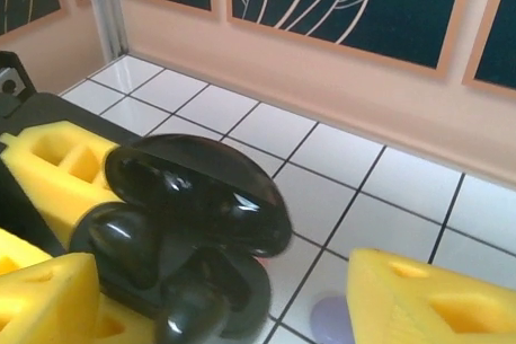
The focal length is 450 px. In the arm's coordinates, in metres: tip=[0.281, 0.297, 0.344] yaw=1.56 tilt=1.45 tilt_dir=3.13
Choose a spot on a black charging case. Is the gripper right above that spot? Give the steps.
Black charging case: pixel (190, 196)
Going straight down, the gripper lands: below the image
Gap right in the image ≈ -0.007 m
Gap up in the image ≈ 0.015 m
Image right, in the arm's axes = (cos(yaw), sin(yaw)) = (cos(1.56), sin(1.56)) = (0.011, 1.000)
Image up, in the arm's axes = (-sin(yaw), cos(yaw)) = (-1.000, 0.011)
Move = gap right × image right + gap up × image up = -0.007 × (0.011, 1.000) + 0.015 × (-1.000, 0.011) = (-0.015, -0.007) m
Target = tip + move = (0.281, 0.297) + (-0.015, -0.007) = (0.266, 0.290) m
Distance to move = √((-0.015)² + (-0.007)²) = 0.017 m
Lined up (within 0.02 m)? 0.017 < 0.02, so yes
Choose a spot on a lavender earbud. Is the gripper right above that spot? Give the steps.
Lavender earbud: pixel (335, 327)
Going straight down, the gripper lands: below the image
Gap right in the image ≈ 0.088 m
Gap up in the image ≈ 0.170 m
Image right, in the arm's axes = (cos(yaw), sin(yaw)) = (cos(1.56), sin(1.56)) = (0.011, 1.000)
Image up, in the arm's axes = (-sin(yaw), cos(yaw)) = (-1.000, 0.011)
Move = gap right × image right + gap up × image up = 0.088 × (0.011, 1.000) + 0.170 × (-1.000, 0.011) = (-0.169, 0.090) m
Target = tip + move = (0.281, 0.297) + (-0.169, 0.090) = (0.112, 0.387) m
Distance to move = √((-0.169)² + 0.090²) = 0.191 m
Lined up (within 0.02 m)? 0.191 ≥ 0.02, so no
